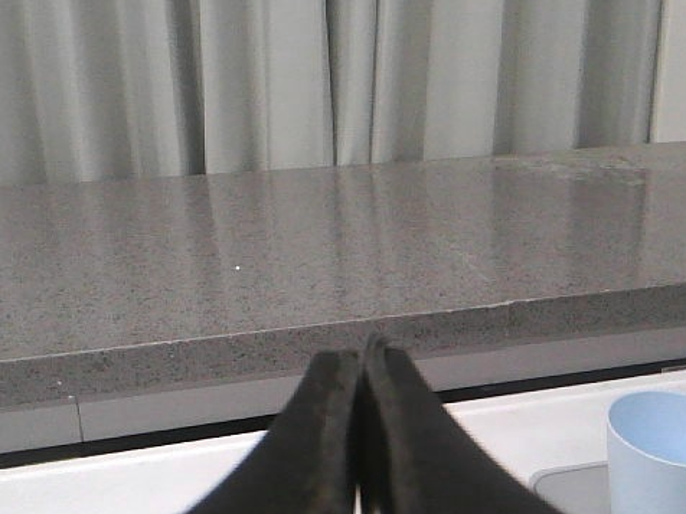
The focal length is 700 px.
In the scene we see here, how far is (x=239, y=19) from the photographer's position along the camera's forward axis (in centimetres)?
109.8

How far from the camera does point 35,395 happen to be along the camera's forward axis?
57.1 centimetres

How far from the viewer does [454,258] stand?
2.418 feet

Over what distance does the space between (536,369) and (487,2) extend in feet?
2.355

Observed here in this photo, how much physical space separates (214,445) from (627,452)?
1.120 ft

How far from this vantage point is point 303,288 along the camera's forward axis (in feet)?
2.197

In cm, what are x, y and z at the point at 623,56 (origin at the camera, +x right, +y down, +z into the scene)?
(50.4, -36.0, 125.5)

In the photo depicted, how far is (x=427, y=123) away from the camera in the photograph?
4.069 feet

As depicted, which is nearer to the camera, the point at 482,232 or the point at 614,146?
the point at 482,232

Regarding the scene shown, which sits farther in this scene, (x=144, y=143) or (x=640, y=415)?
(x=144, y=143)

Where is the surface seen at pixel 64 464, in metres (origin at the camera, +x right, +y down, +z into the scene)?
(-0.225, 0.167, 0.587)

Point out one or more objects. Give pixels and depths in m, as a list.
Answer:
- cup [675, 480]: 0.380 m

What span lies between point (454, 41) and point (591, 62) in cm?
25.9

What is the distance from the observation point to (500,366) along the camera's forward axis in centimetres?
66.0

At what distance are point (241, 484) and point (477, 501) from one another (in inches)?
0.99

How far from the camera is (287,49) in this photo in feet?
3.627

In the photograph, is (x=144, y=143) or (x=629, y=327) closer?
(x=629, y=327)

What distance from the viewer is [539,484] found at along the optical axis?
48.6cm
